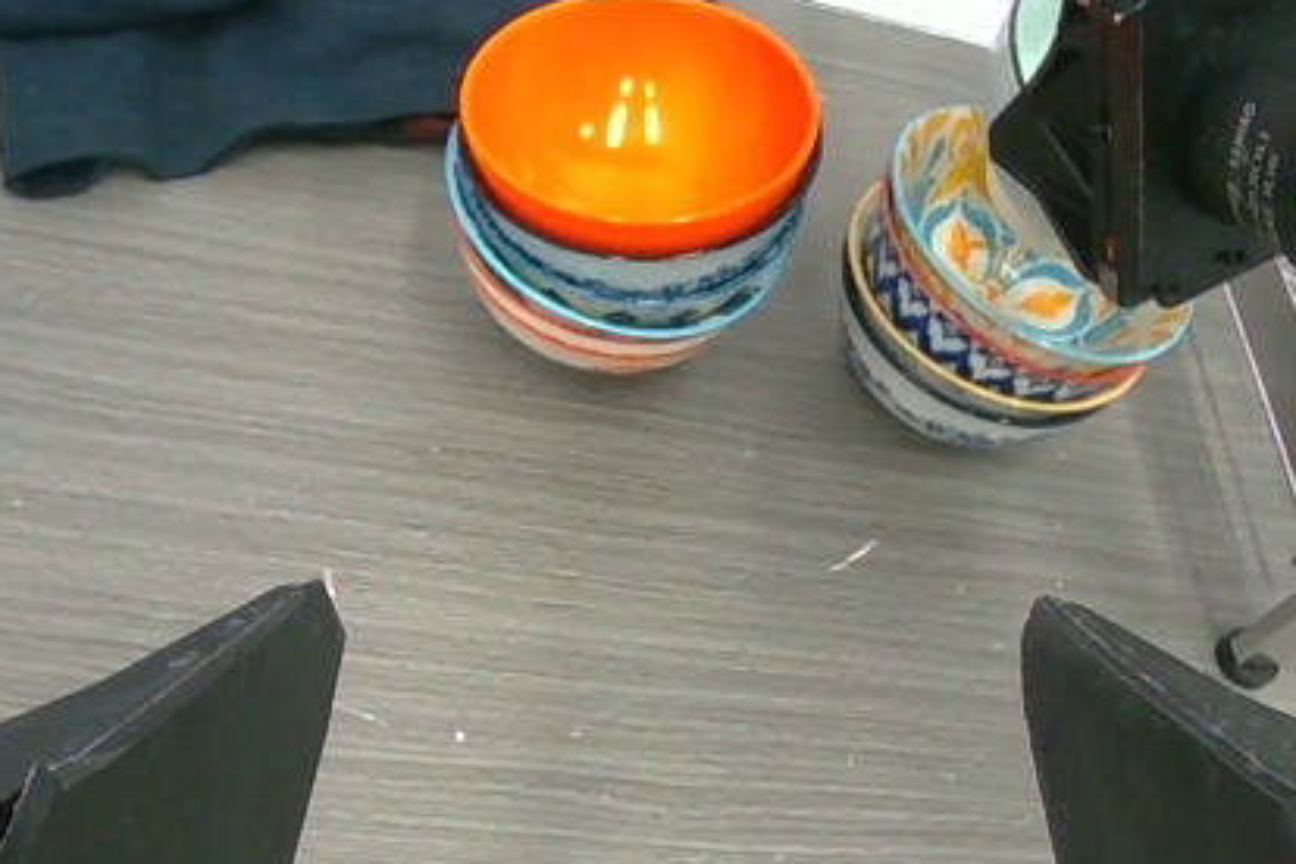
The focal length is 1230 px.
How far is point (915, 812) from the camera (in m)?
0.405
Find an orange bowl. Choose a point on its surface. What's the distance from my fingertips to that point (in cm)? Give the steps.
Where the fingertips would meet: pixel (676, 618), depth: about 14.9 cm
Orange bowl: pixel (643, 126), depth: about 41.1 cm
Forward = object depth - fingertip depth = 41.1 - 14.9 = 26.2 cm
Right of the fingertips: about -1.5 cm
Down from the fingertips: about -13.5 cm
Total distance = sqrt(forward^2 + right^2 + down^2) = sqrt(26.2^2 + (-1.5)^2 + (-13.5)^2) = 29.5 cm
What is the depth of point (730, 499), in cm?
45.4
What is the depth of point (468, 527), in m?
0.422
